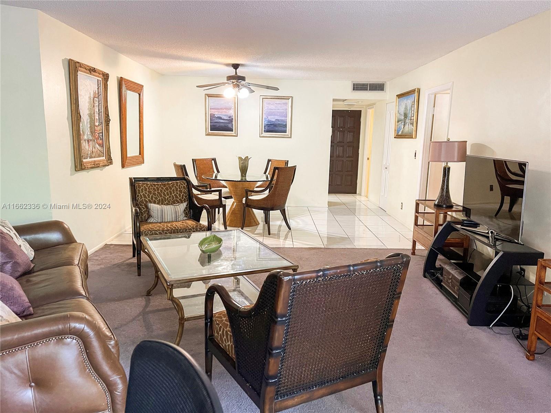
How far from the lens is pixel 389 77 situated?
699 cm

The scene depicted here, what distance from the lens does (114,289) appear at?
3479 millimetres

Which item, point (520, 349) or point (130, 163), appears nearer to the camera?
point (520, 349)

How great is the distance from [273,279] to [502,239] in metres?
2.50

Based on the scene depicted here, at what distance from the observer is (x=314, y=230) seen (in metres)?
5.97

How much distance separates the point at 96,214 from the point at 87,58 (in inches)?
67.8

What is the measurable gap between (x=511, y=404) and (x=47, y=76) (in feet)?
13.7

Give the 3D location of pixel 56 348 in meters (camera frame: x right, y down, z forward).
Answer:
(-0.74, 0.48, 1.36)

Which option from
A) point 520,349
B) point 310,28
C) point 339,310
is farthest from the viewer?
point 310,28

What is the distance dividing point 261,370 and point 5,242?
1894 mm

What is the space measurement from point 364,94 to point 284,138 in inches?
67.1

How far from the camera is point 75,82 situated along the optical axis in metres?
3.99

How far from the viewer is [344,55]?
5.05 metres

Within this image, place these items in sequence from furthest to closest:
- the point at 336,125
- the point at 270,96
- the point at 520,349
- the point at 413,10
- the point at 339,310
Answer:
1. the point at 336,125
2. the point at 270,96
3. the point at 413,10
4. the point at 520,349
5. the point at 339,310

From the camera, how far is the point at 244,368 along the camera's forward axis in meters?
1.78

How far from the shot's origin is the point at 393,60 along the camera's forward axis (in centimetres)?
536

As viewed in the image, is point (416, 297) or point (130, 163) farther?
point (130, 163)

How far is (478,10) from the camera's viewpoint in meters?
3.18

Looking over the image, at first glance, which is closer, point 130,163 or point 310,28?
point 310,28

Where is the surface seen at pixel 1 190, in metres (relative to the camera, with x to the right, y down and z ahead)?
(-2.40, -0.14, 3.55)

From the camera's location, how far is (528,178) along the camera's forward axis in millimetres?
3303

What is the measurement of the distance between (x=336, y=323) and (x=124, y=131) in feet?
15.5

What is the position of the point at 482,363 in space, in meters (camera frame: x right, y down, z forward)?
(1.26, 0.96, 2.47)
